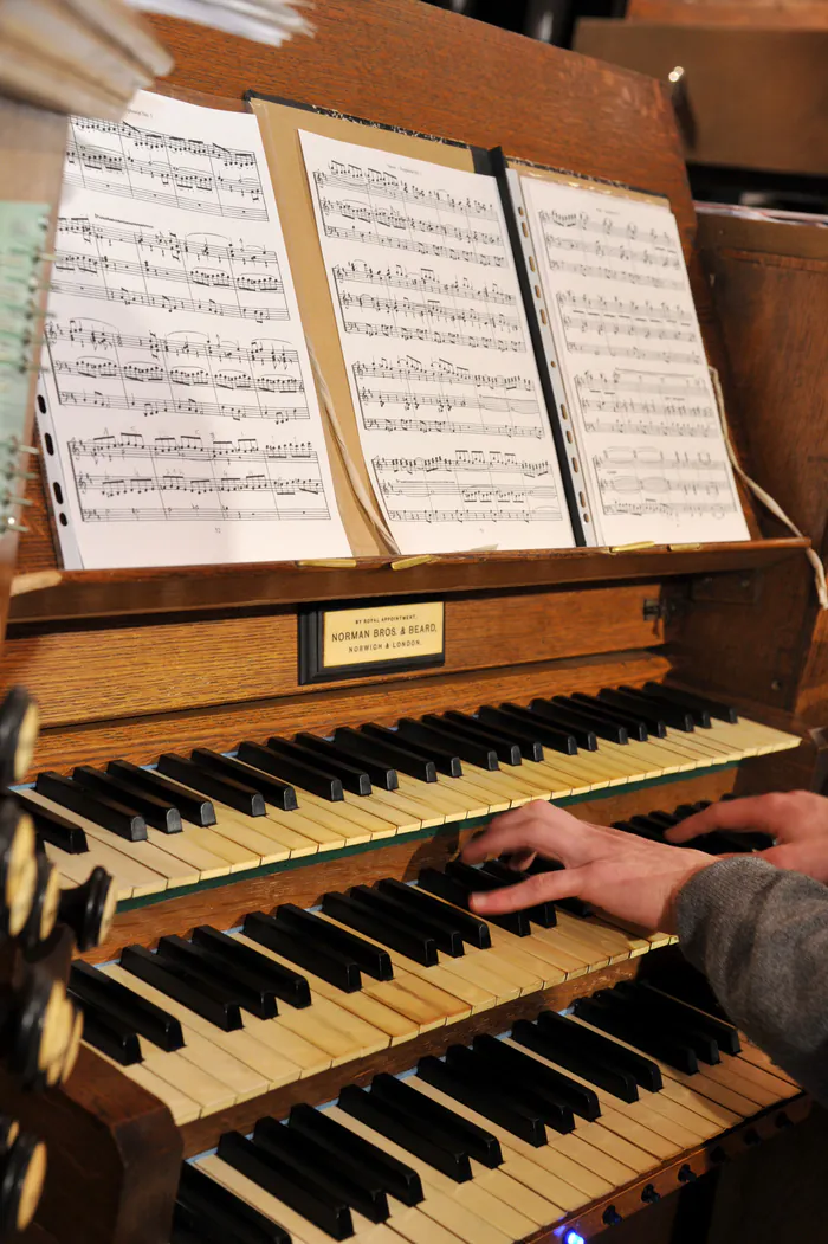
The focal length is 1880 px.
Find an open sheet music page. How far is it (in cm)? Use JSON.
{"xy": [176, 354], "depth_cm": 110.7}
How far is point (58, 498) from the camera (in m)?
1.04
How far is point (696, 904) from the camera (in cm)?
113.9
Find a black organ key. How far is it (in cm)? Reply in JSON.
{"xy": [408, 1132], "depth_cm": 109.7}
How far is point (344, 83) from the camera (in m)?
1.25
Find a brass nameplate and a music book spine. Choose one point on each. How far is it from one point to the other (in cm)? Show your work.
Brass nameplate: pixel (370, 639), depth ~ 125.0 cm
Music book spine: pixel (538, 337), depth ~ 133.2 cm
Offset across the image ~ 24.3 cm
Depth offset = 133.2 - 125.0 = 8.2 cm
Straight-line distance = sqrt(offset across the image**2 + depth offset**2) = sqrt(24.3**2 + 8.2**2) = 25.6 cm
